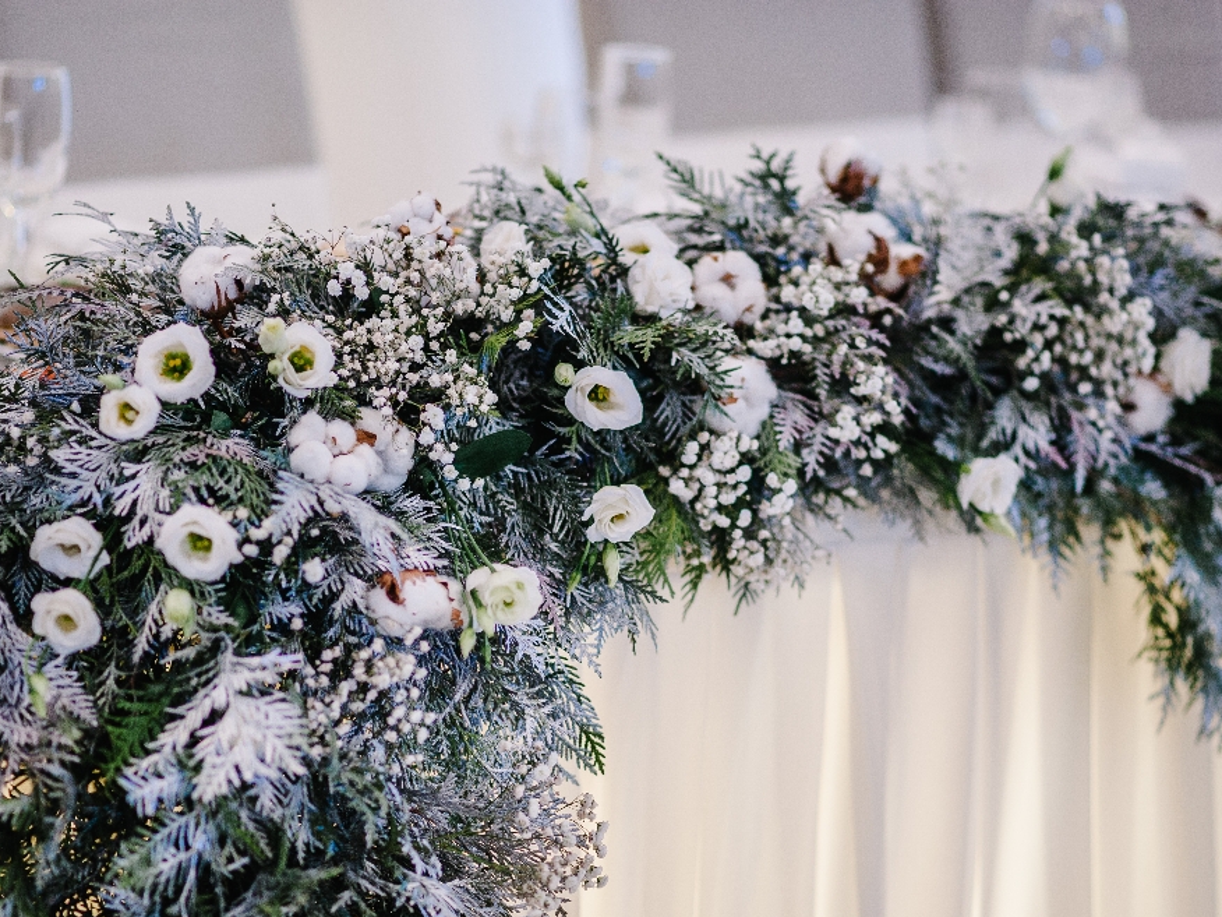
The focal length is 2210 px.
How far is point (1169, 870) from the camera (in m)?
1.928
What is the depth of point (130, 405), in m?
1.427
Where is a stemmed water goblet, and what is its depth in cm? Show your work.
Position in the image: (27, 144)
Edges: (20, 271), (32, 62)
Apparent size = √((32 − 20)² + (271 − 62)²) = 209 px
True size ≈ 18.6 cm
Distance from the camera = focal length × true size / apparent size = 2210 × 18.6 / 209 = 196.7 cm
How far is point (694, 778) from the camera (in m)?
1.772
